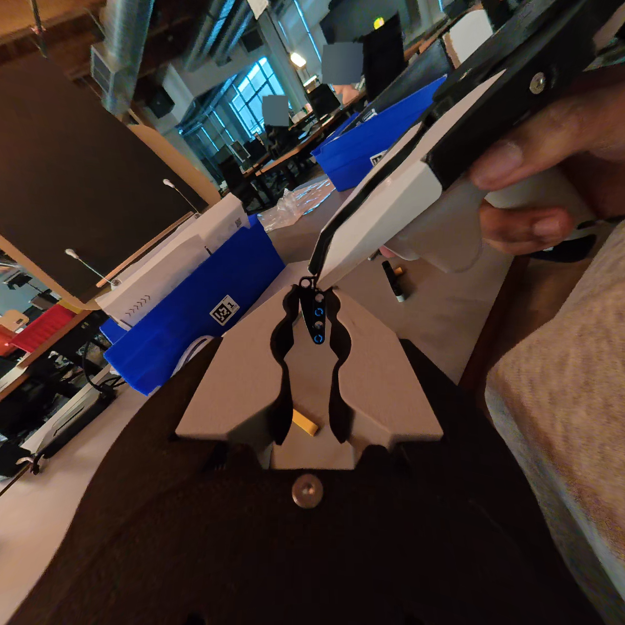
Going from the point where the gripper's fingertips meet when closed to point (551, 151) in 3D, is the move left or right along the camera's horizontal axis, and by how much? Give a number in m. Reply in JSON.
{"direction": "right", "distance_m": 0.089}

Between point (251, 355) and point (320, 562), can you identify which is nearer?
point (320, 562)

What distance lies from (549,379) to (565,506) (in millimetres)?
36

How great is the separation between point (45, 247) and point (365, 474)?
2.037 ft

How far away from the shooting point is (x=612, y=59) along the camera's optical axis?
14.5 cm

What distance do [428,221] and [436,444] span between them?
92mm

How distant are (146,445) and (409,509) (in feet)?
0.19

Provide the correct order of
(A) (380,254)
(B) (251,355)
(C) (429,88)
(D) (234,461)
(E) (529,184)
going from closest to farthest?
(D) (234,461) < (B) (251,355) < (E) (529,184) < (A) (380,254) < (C) (429,88)

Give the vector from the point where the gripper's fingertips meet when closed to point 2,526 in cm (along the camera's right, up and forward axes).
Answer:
(-43.4, -31.4, 21.5)

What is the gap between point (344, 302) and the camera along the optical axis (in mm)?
116

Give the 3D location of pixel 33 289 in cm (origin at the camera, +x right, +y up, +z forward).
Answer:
(-380.0, 31.7, 357.4)

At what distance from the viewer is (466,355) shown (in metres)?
0.18

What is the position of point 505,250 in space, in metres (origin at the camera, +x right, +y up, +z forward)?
(0.114, 0.037, 0.155)

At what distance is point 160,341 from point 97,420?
0.25 meters

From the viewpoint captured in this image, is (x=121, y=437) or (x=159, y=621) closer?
(x=159, y=621)

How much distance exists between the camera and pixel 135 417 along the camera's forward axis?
0.07 meters

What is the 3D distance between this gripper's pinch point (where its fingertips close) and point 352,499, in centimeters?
11.5

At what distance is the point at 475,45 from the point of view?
36.3 cm

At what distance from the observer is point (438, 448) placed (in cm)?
6.1

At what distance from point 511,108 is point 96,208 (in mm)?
608

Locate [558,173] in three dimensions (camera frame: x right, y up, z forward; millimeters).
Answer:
(121, 68, 129)

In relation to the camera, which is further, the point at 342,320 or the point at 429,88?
the point at 429,88

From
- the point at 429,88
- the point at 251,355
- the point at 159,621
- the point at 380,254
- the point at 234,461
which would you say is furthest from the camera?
the point at 429,88

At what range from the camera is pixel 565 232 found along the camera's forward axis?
0.12 metres

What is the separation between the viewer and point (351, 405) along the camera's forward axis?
7.1cm

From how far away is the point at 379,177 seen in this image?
142mm

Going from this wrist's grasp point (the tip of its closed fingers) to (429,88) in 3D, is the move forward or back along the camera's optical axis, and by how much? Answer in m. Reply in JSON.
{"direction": "forward", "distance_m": 0.215}
